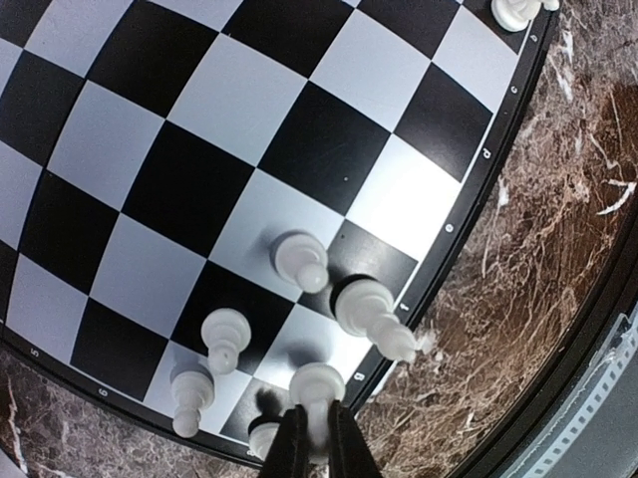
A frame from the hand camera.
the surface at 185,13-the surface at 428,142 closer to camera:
The surface at 185,13.
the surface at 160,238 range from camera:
10 centimetres.
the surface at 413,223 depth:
11 centimetres.
